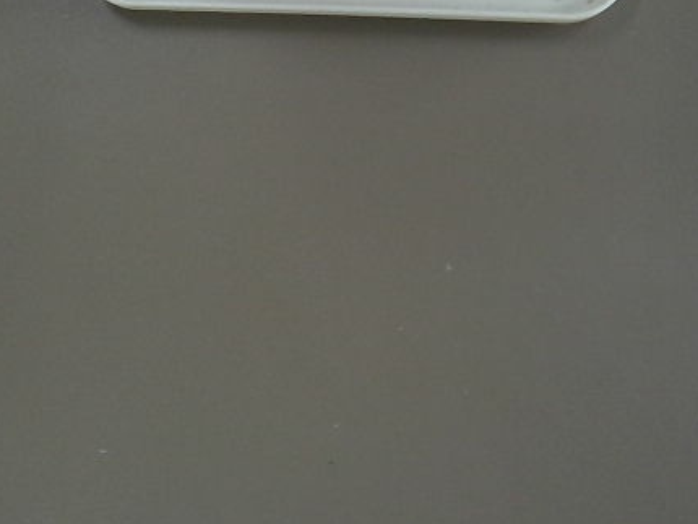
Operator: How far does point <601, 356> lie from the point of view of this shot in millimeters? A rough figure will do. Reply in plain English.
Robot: 394 millimetres or so.
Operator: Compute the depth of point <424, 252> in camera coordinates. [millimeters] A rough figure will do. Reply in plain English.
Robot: It's about 404 millimetres away.
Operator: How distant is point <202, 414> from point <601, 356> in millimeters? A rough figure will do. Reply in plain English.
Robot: Somewhere around 212 millimetres.
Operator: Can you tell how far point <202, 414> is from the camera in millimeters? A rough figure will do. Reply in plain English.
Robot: 407 millimetres.
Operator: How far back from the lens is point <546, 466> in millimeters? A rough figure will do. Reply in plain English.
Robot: 392 millimetres, roughly.
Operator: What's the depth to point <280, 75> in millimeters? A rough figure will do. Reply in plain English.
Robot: The depth is 418 millimetres.
